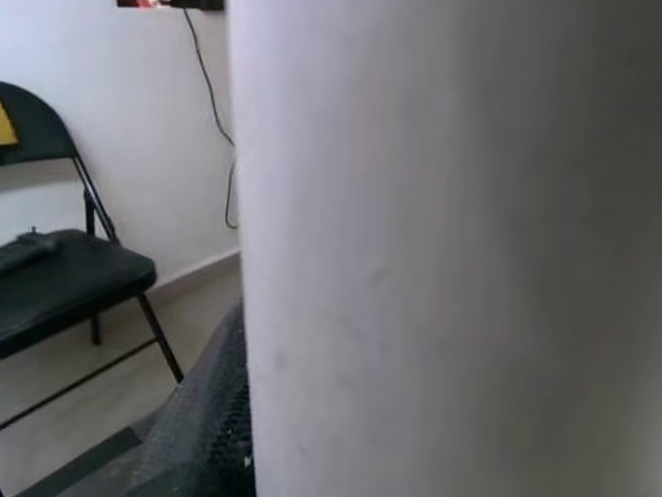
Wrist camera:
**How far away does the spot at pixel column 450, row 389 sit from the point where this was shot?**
59 millimeters.

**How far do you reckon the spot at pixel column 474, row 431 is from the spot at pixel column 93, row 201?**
1288 millimeters.

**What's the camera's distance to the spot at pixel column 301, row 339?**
62 millimeters.

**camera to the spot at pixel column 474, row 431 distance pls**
61 millimeters.

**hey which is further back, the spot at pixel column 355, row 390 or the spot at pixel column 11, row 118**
The spot at pixel column 11, row 118.

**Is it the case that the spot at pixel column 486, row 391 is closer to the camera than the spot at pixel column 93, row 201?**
Yes.

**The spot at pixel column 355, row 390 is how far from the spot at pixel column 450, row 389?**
11 millimeters.

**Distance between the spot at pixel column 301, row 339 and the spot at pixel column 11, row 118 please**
1205 millimeters.

